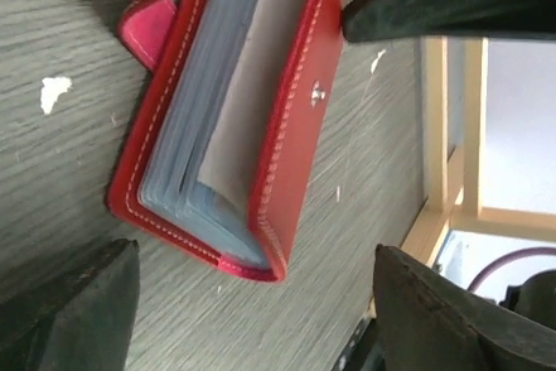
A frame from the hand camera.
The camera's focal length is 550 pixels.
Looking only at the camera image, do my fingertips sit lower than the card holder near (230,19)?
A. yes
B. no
A
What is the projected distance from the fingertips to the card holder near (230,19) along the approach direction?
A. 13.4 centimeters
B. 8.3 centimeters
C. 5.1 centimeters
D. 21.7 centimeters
C
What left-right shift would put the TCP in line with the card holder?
left 0.6 centimeters
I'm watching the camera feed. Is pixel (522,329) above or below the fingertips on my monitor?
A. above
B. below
B
